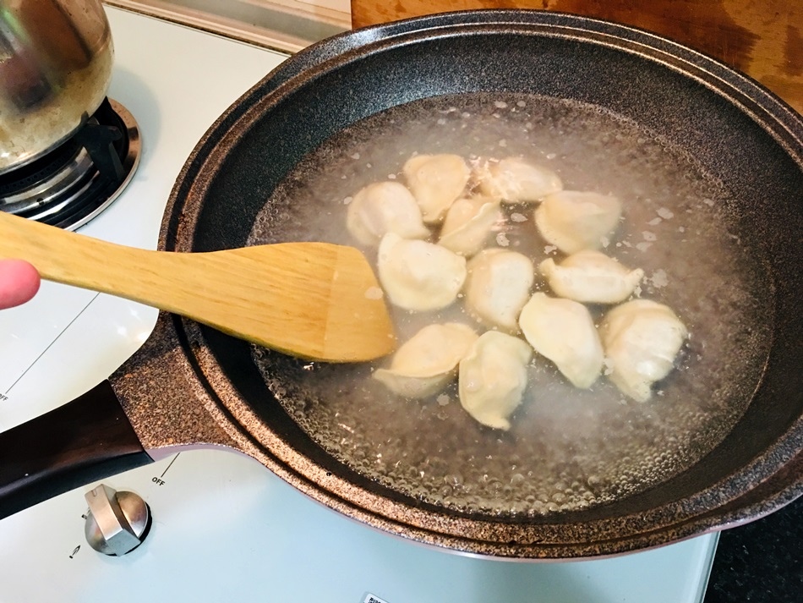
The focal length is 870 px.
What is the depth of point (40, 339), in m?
0.515
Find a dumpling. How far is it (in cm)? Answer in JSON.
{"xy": [591, 277], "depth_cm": 49.2}
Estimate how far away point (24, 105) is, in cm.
48.7
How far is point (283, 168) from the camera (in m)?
0.552
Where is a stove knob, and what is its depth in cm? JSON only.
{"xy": [116, 520], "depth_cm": 43.3}
